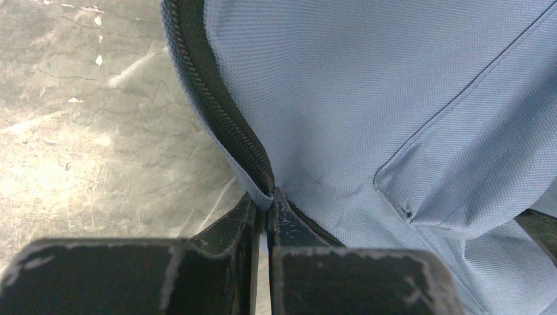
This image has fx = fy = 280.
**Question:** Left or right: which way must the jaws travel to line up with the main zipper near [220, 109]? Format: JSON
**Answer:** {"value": "left"}

